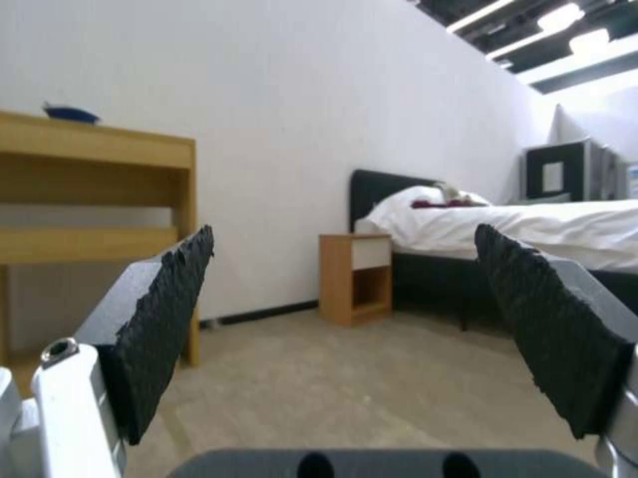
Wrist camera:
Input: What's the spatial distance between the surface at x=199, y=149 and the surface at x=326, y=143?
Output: approx 98.7cm
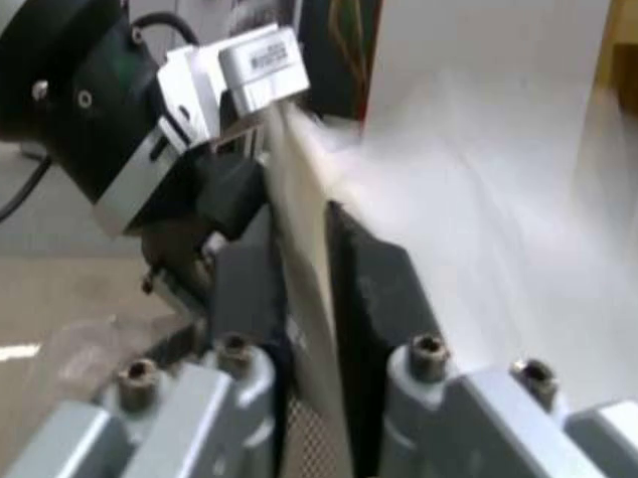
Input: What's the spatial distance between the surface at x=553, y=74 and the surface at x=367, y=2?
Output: approx 140.5cm
